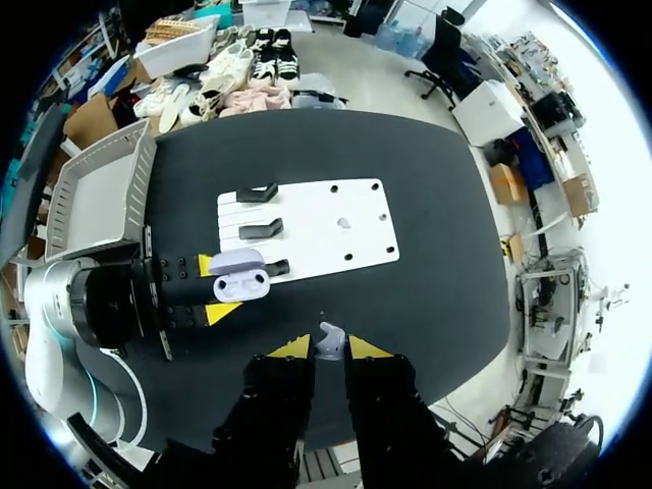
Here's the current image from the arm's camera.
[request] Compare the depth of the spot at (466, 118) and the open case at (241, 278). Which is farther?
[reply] The more distant is the spot at (466, 118).
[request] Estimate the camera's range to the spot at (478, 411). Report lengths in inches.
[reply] Close to 51.7 inches.
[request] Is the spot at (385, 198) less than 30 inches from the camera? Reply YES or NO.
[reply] YES
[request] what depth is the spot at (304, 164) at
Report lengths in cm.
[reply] About 36.9 centimetres.
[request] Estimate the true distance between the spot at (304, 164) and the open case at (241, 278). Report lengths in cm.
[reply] Approximately 27.6 centimetres.
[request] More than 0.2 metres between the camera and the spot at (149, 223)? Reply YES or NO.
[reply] YES
